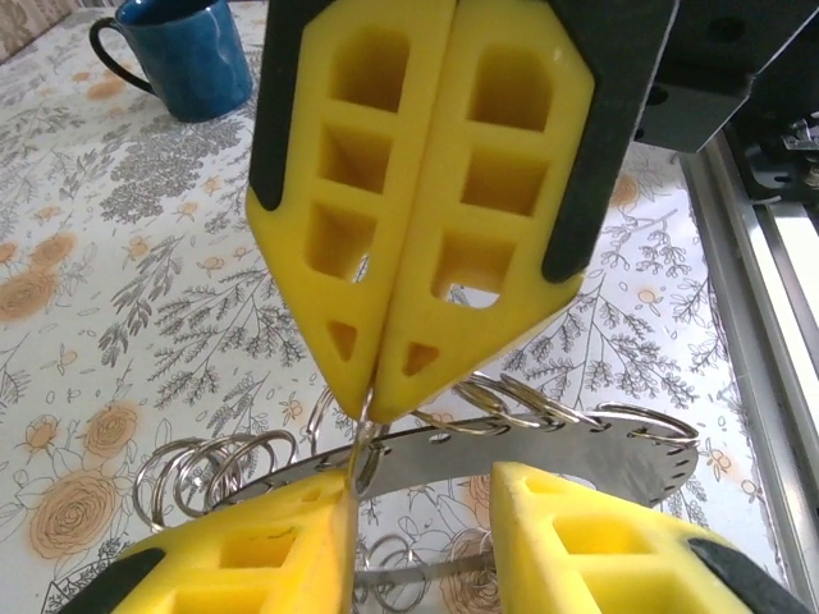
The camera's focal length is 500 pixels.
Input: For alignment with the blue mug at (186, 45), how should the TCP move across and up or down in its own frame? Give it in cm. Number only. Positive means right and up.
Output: -18.3, 8.8
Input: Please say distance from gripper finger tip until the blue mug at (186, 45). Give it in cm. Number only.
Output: 42.2
